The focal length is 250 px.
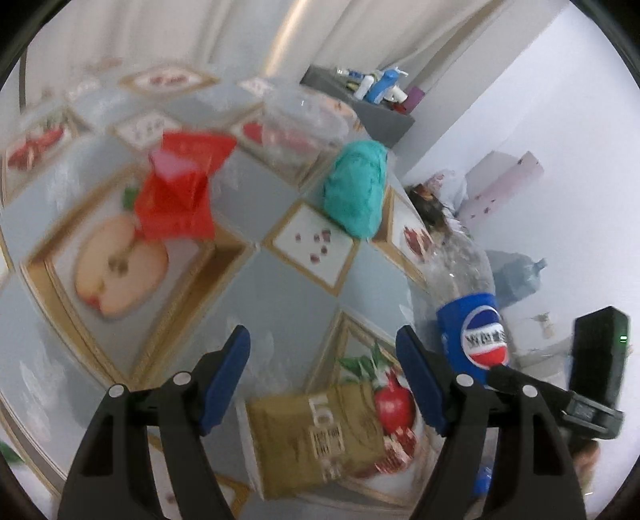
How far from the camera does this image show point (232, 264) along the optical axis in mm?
154

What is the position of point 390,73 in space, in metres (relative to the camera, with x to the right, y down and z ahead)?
(0.266, -0.742, 0.681)

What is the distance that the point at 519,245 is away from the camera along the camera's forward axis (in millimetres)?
1199

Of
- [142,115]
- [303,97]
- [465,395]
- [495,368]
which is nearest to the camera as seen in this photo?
[465,395]

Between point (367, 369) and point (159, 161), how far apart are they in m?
0.21

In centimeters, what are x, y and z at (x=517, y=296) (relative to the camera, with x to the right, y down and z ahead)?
(119.3, 15.6, 112.7)

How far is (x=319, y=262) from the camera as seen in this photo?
18.9cm

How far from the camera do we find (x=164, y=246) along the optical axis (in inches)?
5.34

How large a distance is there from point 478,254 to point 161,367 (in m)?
0.27

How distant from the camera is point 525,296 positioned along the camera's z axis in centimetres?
110.2

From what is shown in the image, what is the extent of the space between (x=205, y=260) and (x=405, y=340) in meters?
0.12

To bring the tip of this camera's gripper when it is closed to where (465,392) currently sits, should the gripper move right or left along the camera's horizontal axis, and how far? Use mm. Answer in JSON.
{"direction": "right", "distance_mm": 48}

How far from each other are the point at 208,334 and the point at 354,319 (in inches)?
4.04

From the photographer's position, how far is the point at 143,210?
123 millimetres

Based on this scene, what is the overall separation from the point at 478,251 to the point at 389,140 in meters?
1.13

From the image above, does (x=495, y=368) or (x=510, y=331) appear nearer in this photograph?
(x=495, y=368)

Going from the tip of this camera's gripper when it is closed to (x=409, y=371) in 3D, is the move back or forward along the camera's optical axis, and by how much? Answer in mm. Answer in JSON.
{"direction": "back", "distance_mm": 38}

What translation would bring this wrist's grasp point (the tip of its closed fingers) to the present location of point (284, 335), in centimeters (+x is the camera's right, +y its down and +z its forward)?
(-2.2, 0.6, 1.8)

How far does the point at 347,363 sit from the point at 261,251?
0.10m

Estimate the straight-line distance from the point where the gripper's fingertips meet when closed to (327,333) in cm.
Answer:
3.3

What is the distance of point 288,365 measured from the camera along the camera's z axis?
5.51 inches

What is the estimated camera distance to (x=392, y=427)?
0.481 ft

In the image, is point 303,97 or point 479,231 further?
point 479,231

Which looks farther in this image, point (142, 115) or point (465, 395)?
point (142, 115)

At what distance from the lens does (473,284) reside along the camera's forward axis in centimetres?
19.0

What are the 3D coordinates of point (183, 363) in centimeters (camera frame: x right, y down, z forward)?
(-7.3, 5.0, 11.2)

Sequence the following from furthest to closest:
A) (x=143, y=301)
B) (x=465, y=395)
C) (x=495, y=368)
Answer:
1. (x=495, y=368)
2. (x=143, y=301)
3. (x=465, y=395)
